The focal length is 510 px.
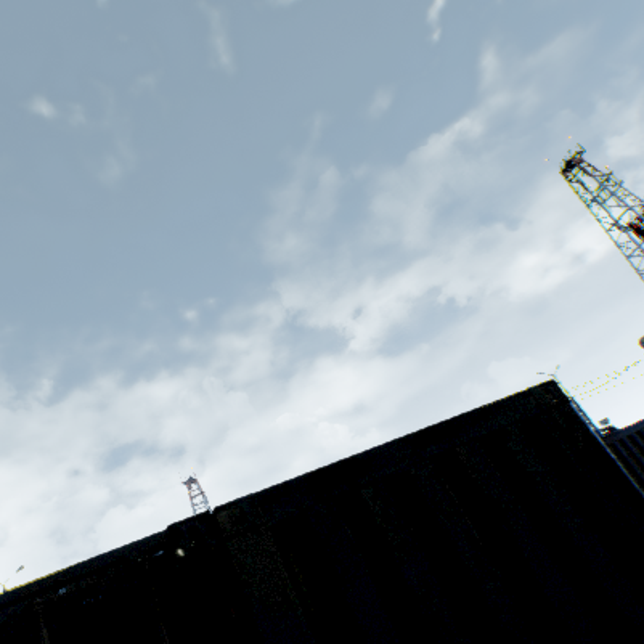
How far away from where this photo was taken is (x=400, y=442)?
3333mm

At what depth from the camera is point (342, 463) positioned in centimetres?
315

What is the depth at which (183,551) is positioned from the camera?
2605 millimetres

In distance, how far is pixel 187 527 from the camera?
2.68 metres

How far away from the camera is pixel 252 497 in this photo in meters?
2.87
